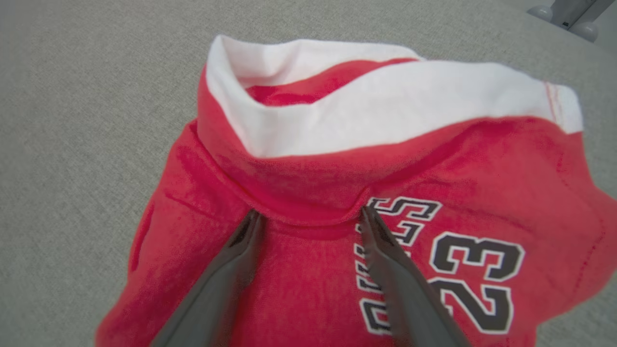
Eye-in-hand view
Question: How much distance separates the camera from the surface at [48, 226], in cm?
Answer: 13.7 centimeters

Question: Can you see whether the surface at [214, 289] or the surface at [324, 22] is farther from the camera?
Answer: The surface at [324, 22]

Question: Compute the depth of the surface at [73, 34] in camera coordinates. Report lengths in cm.
Answer: 19.0 centimeters

